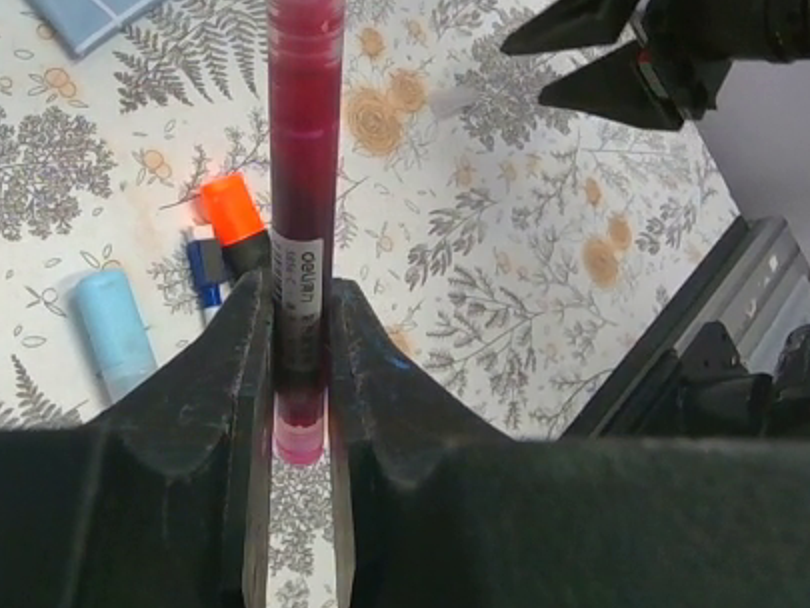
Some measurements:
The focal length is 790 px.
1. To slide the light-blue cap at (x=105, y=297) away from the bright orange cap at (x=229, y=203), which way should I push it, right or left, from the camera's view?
left
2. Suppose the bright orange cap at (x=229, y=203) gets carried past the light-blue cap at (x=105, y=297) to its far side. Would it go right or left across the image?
left
